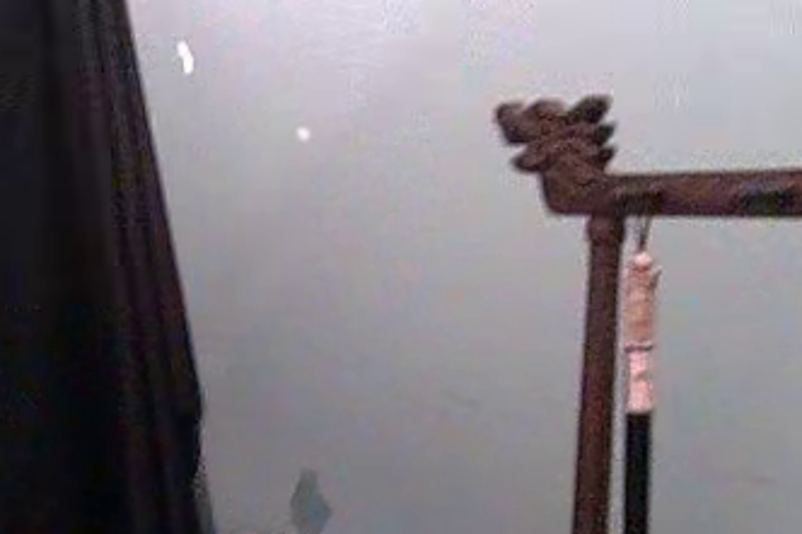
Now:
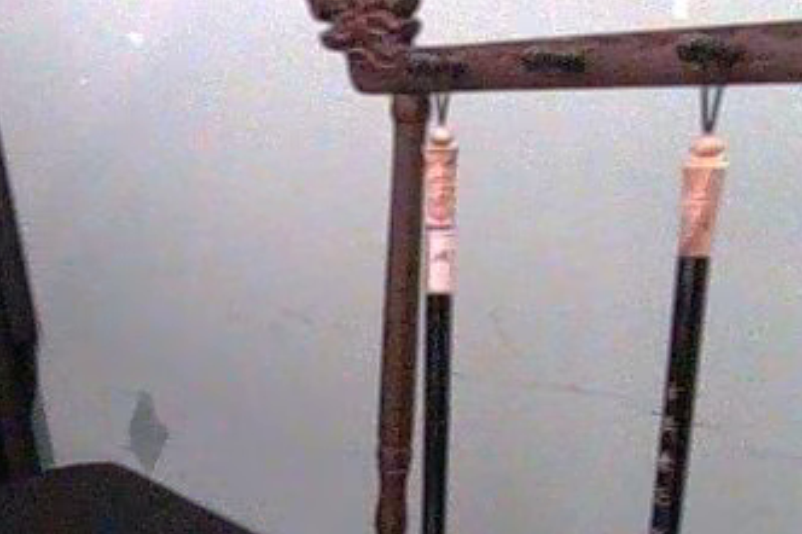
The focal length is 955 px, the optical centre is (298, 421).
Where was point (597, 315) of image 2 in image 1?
[786, 407]
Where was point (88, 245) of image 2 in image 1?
[253, 326]
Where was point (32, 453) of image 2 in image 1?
[195, 523]
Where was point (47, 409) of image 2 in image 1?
[208, 478]
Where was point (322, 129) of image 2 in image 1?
[490, 220]
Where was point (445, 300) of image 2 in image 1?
[645, 419]
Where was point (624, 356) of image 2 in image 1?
out of view
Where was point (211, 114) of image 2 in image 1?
[377, 205]
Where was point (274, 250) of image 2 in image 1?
[440, 335]
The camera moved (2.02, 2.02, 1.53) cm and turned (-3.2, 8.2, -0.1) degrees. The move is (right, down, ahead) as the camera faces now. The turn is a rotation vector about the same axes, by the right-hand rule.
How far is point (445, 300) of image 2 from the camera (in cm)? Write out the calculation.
Match in image 1: (645, 419)
Lens distortion: small
Corrected for the turn = (645, 419) rotated by (3.2, -8.2, 0.1) degrees = (497, 367)
Shift in y = 367 − 300 = 67 px
Pixels from centre = 367 − 421 = -54 px
Depth = (focal length × move down − pixels from centre × move ahead) / shift = (955 × 2.02 − (-54) × 1.53) / 67 = (1929.1 − (-82.62)) / 67 = 2011.72 / 67 = 30.0 cm
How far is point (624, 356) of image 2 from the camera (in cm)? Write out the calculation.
Match in image 1: out of view, so can't triangulate
Estimated depth ≈ 46.4 cm
